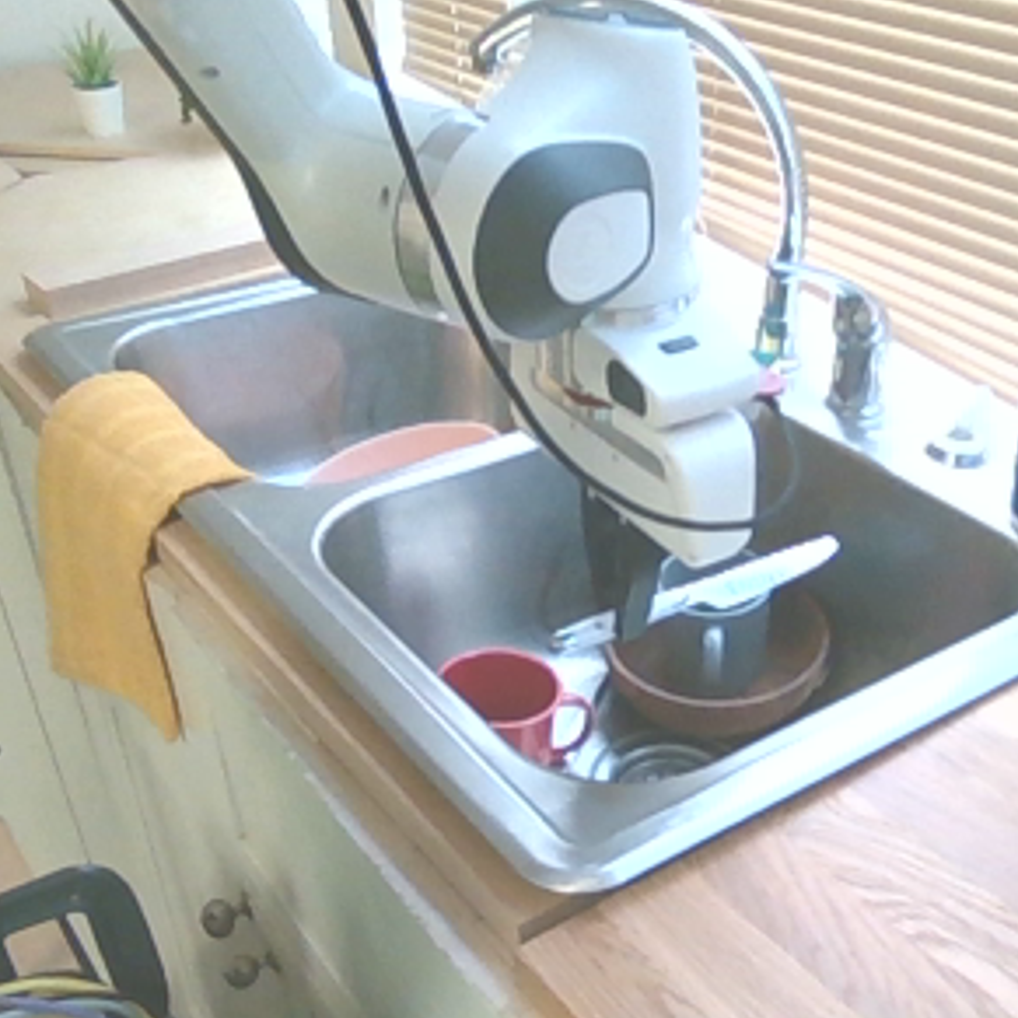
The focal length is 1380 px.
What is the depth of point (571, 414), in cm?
77.0
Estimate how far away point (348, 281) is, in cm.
63.9
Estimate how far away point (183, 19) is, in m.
0.529
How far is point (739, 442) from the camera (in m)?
0.690
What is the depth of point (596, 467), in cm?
76.5
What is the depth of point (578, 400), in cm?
72.8
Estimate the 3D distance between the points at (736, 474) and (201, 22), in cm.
30.8
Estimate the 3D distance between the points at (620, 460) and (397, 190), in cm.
19.6
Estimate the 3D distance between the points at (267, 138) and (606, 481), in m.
0.249
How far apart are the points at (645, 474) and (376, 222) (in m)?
0.191
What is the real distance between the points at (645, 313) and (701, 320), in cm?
3.6
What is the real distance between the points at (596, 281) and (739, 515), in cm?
15.0
